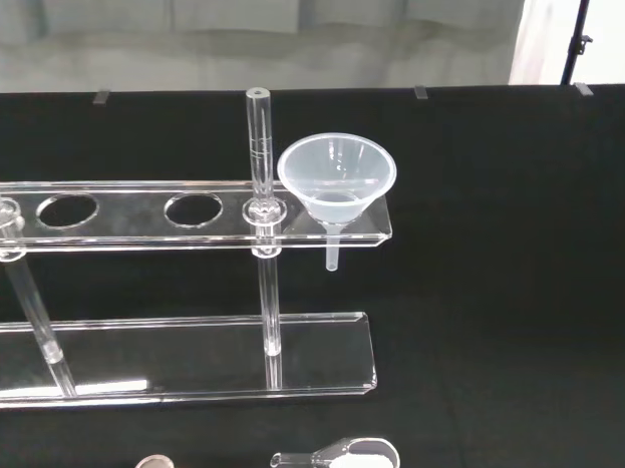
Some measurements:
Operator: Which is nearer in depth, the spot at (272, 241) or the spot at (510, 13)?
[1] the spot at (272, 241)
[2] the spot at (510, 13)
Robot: [1] the spot at (272, 241)
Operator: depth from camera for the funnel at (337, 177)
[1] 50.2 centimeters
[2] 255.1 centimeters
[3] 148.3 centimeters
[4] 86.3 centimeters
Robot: [1] 50.2 centimeters
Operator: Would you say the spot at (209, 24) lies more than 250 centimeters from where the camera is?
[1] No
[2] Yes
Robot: [1] No
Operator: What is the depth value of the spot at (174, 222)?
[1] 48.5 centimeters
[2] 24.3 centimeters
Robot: [1] 48.5 centimeters
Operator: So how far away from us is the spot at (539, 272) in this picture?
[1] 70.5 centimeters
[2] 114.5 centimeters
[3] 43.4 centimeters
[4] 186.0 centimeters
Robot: [1] 70.5 centimeters
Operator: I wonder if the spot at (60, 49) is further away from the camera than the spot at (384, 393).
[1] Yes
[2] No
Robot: [1] Yes
